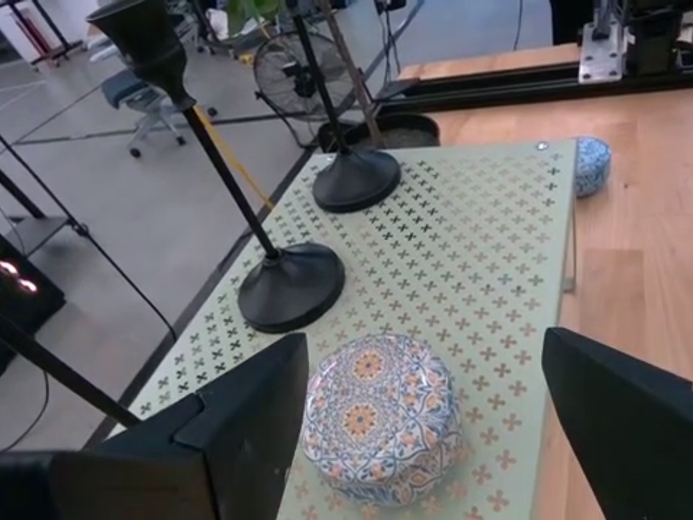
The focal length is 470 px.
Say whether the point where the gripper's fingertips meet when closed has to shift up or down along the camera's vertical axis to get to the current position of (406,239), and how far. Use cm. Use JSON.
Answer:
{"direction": "up", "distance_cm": 3.3}

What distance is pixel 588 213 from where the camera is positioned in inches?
17.43

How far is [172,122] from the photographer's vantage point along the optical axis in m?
3.202

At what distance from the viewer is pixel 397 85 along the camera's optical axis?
29.45 inches

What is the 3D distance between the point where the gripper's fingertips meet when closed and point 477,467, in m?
0.101

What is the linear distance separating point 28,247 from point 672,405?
9.521 feet

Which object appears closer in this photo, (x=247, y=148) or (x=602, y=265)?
(x=602, y=265)

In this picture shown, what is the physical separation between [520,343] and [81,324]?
7.336 ft

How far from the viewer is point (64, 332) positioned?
2.069m

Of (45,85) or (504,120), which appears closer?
(504,120)

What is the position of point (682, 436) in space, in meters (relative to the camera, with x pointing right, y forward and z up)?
(0.046, 0.060, -0.024)

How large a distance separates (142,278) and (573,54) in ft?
6.600

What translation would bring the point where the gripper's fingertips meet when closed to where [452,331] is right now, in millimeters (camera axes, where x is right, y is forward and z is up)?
(36, 123, -16)

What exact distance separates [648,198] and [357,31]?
3.586 meters

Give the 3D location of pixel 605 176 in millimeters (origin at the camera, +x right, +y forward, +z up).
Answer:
(258, 447, 83)

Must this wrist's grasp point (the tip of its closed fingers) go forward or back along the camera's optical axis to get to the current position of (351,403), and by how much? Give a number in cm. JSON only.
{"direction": "forward", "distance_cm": 6.4}

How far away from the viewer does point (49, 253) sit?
262.6cm

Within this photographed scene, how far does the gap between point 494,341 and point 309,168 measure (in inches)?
9.36

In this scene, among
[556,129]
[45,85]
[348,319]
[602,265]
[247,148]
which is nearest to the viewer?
[348,319]

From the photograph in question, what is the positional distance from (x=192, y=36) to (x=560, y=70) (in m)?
4.400

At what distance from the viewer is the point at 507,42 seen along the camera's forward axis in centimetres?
266.8

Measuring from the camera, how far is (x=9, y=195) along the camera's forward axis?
9.771ft

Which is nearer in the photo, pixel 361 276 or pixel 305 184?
pixel 361 276

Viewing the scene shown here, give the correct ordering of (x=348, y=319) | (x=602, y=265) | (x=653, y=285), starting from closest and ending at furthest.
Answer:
(x=348, y=319) < (x=653, y=285) < (x=602, y=265)

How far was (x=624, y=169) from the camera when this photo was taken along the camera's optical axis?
0.470 meters

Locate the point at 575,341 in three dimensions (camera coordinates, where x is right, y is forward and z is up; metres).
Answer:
(0.046, 0.091, -0.016)

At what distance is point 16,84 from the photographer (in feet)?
17.808
